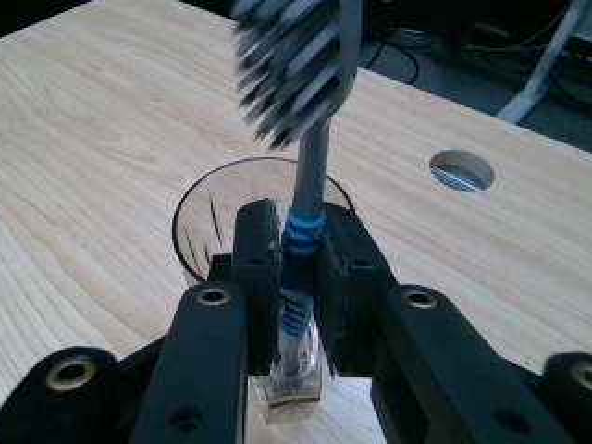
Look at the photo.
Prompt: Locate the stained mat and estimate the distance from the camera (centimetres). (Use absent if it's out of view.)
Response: absent

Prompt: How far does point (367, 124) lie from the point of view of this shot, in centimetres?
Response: 37.5

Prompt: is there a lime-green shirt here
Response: no

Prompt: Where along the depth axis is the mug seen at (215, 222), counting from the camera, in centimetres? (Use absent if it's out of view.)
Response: 20.4

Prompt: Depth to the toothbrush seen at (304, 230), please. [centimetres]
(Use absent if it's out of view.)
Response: 9.2

